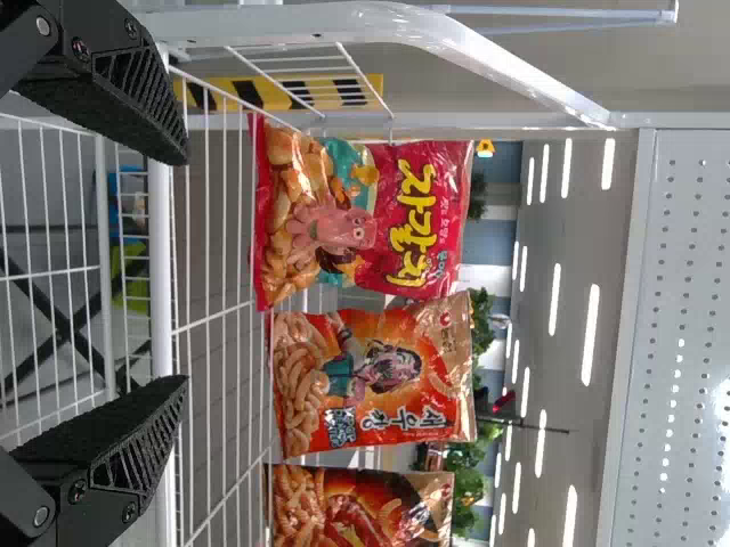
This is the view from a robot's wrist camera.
What is the distance between the camera and the surface at [625, 312]? Use a full sentence. -> In camera coordinates, the surface at [625, 312] has a depth of 450 millimetres.
Let me know the depth of the surface at [329, 473]. Use a full sentence. -> The camera sees the surface at [329, 473] at a depth of 484 millimetres.
What's the length of the vector from the surface at [443, 375] to the surface at [657, 489]? Use a full sentence. -> distance from the surface at [443, 375] to the surface at [657, 489] is roughly 256 millimetres
i need the depth for the surface at [703, 258]
Use a full sentence. -> From the lens, the surface at [703, 258] is about 432 millimetres away.
Less than 300 millimetres from the camera: is that where the surface at [591, 113] is? Yes or no? -> no
